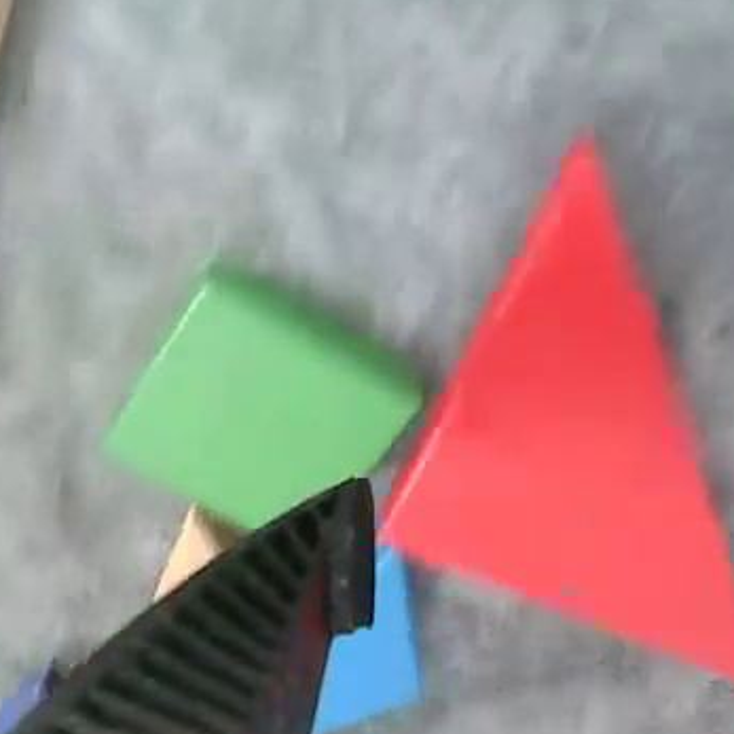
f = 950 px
Width across the green square, please.
~0.035m.

